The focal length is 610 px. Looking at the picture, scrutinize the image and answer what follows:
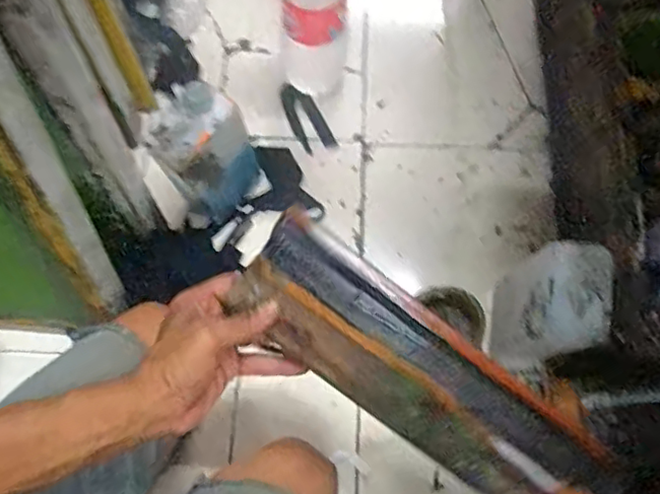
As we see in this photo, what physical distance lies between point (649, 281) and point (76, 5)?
25.41 inches

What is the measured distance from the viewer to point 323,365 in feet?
1.51

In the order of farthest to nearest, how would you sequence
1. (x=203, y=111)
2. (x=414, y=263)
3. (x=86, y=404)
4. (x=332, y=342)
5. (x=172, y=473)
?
(x=414, y=263) → (x=172, y=473) → (x=203, y=111) → (x=332, y=342) → (x=86, y=404)

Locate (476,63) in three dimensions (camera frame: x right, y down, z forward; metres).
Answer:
(0.208, -0.260, 0.875)

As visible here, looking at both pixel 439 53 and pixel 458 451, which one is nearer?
pixel 458 451

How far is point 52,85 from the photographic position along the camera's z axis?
49.6cm

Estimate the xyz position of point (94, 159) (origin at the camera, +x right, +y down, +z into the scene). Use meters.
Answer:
(-0.223, -0.083, 0.578)

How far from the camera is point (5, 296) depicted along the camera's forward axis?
72.2cm

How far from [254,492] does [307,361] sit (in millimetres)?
193

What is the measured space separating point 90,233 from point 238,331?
256 mm

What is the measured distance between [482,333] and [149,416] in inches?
17.46

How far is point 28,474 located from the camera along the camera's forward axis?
1.262ft

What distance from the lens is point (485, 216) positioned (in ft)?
2.66

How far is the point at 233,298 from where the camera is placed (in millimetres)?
447

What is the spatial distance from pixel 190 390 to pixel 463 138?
559 millimetres

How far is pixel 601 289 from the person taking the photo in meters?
0.58

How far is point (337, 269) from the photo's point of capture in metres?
0.45

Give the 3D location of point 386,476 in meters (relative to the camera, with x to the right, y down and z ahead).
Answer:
(0.066, 0.268, 0.715)

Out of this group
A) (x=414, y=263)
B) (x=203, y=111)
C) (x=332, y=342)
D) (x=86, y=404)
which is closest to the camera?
(x=86, y=404)

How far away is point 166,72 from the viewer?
85.0 centimetres

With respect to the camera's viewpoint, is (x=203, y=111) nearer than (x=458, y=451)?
No

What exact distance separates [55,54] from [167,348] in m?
0.25

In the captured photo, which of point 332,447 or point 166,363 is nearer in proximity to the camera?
point 166,363
